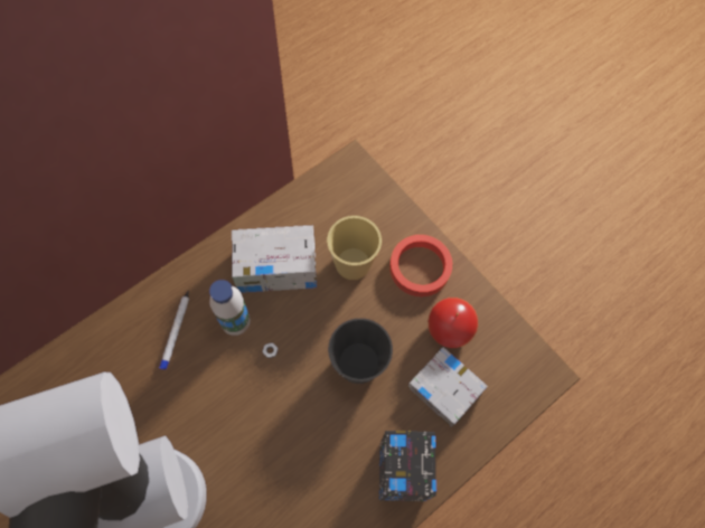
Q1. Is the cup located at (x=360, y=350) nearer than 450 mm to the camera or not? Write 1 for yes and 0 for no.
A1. 0

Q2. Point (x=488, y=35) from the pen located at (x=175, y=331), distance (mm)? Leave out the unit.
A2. 1508

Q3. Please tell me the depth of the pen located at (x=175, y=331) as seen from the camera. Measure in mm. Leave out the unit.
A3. 990

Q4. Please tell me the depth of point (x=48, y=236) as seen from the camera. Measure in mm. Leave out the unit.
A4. 1197

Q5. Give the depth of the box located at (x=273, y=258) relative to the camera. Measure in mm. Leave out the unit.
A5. 975

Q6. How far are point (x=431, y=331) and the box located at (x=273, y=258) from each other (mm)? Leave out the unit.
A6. 258

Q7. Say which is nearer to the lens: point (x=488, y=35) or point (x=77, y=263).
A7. point (x=77, y=263)

